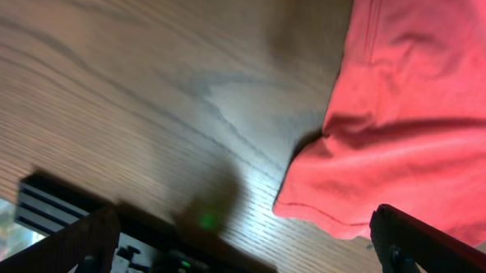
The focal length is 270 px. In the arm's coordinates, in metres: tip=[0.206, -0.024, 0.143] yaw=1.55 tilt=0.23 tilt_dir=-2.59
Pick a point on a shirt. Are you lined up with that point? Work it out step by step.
Shirt: at (425, 84)
Going straight down, the gripper lands at: (266, 119)
Offset right in the image ≈ 0.126 m
Offset up in the image ≈ 0.037 m
Image right, in the arm's axes = (cos(yaw), sin(yaw)) = (cos(1.55), sin(1.55)) = (0.021, 1.000)
Image up, in the arm's axes = (-sin(yaw), cos(yaw)) = (-1.000, 0.021)
Move = offset right × image right + offset up × image up = 0.126 × (0.021, 1.000) + 0.037 × (-1.000, 0.021) = (-0.034, 0.127) m
Goal = tip + move = (0.206, -0.024) + (-0.034, 0.127) = (0.172, 0.103) m
Distance to move = √((-0.034)² + 0.127²) = 0.131 m
Lined up (within 0.02 m)? 0.131 ≥ 0.02, so no
